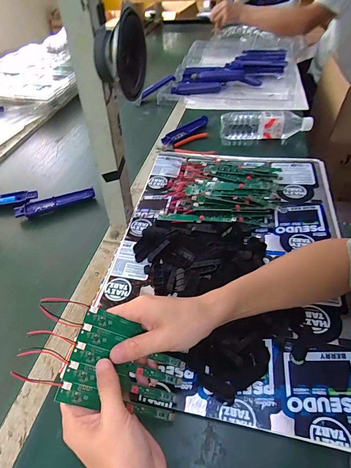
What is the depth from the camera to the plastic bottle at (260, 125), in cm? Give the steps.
Opposite edges: (220, 128), (312, 127)
Physical size parallel to the image plane: about 24.2 cm
Size in the image = sqrt((312 - 220)^2 + (128 - 127)^2) = 92 px
Focal length: about 300 px
Depth = focal length * physical size / size in the image = 300 * 24.2 / 92 = 78.9 cm
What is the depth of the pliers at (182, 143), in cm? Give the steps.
Opposite edges: (155, 150), (215, 151)
Physical size parallel to the image plane: about 15.7 cm
Size in the image = sqrt((215 - 155)^2 + (151 - 150)^2) = 60 px
Depth = focal length * physical size / size in the image = 300 * 15.7 / 60 = 78.5 cm
